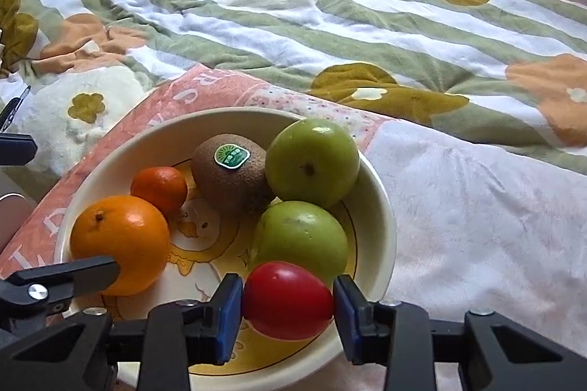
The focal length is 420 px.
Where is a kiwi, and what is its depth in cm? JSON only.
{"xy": [230, 176], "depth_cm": 24.6}
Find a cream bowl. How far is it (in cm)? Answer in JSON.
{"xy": [378, 199], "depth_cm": 23.4}
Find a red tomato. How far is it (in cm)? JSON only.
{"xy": [288, 300], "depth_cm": 13.3}
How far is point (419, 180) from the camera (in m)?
0.284
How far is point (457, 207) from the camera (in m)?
0.266
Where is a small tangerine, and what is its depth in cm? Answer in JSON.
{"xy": [160, 188], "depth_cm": 25.2}
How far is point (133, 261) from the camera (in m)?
0.205
